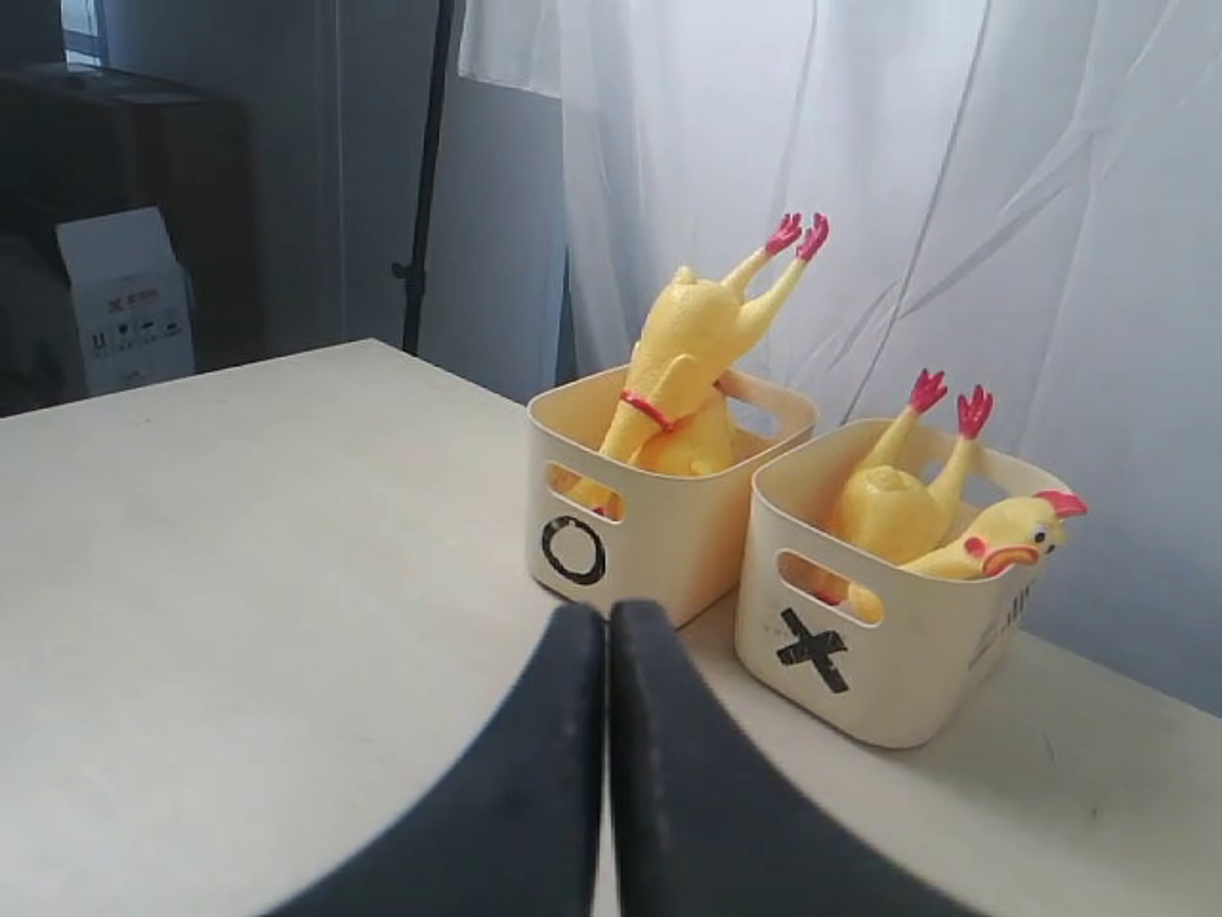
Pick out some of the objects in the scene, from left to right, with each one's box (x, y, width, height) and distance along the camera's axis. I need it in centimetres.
1. black pole: [391, 0, 63, 355], 136.0 cm
2. beige plastic basket: [525, 365, 292, 262], 67.5 cm
3. translucent plastic curtain: [527, 0, 695, 713], 84.1 cm
4. yellow rubber chicken: [567, 214, 264, 300], 76.0 cm
5. beige plastic basket: [735, 420, 332, 329], 61.2 cm
6. yellow rubber chicken: [811, 371, 182, 231], 72.1 cm
7. yellow rubber chicken: [848, 491, 240, 132], 60.2 cm

